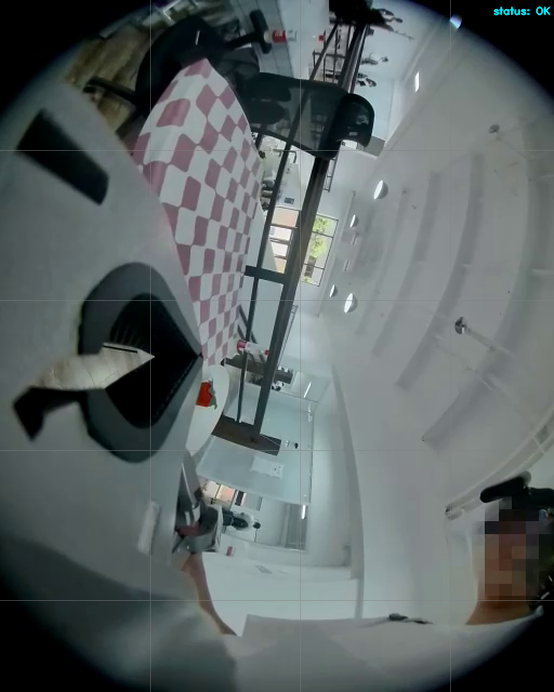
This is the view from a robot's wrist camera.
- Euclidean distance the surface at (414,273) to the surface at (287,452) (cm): 560
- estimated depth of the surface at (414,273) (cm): 321
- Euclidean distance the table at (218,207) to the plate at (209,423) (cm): 66
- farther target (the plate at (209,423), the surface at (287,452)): surface at (287,452)
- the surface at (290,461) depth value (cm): 356
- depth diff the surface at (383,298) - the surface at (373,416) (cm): 180
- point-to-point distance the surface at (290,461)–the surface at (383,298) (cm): 511
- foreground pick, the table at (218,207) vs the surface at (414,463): table at (218,207)
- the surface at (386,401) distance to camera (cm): 281
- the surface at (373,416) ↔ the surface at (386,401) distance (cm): 67
